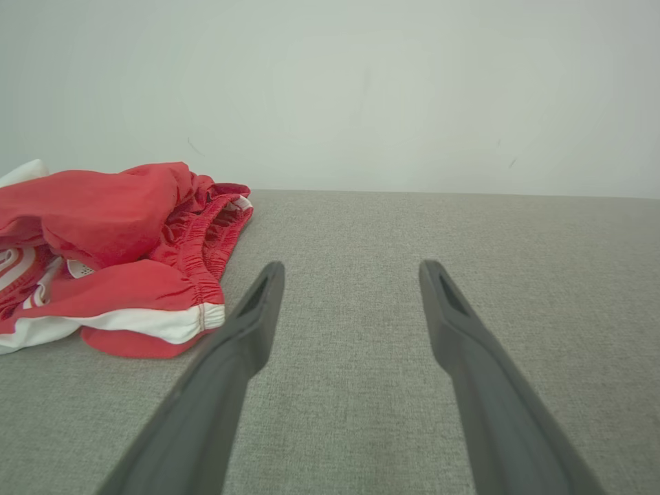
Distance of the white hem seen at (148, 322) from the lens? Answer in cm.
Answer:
21.1 cm
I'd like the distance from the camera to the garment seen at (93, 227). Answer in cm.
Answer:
22.9 cm
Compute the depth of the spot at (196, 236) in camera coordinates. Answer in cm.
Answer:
30.6 cm
